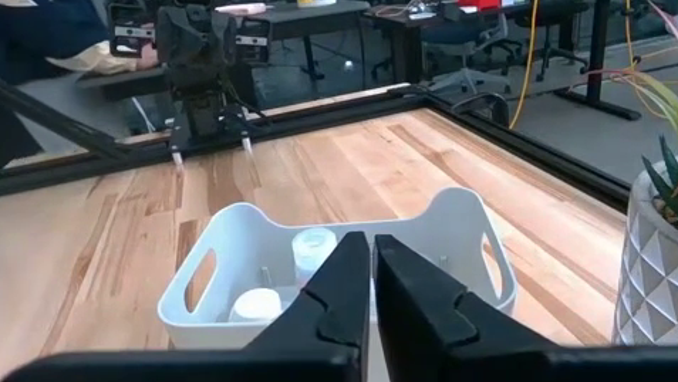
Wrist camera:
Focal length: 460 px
Operator: distance from the surface at x=114, y=281 to the surface at x=9, y=361? Tell me briefly.
Robot: About 10.3 cm.
Operator: Let me know the depth of the surface at x=452, y=323. Tell me briefly.
Robot: Depth: 6.6 cm.
Operator: How far does the surface at x=619, y=225 lie from the point of view of this shot? Tell me briefly.
Robot: About 41.1 cm.
Operator: At what distance from the camera does the surface at x=9, y=361 appear? Tell me briefly.
Robot: 35.2 cm, roughly.
Operator: The surface at x=249, y=155 to the surface at x=452, y=323, how far? Tell me briefly.
Robot: 66.2 cm or so.
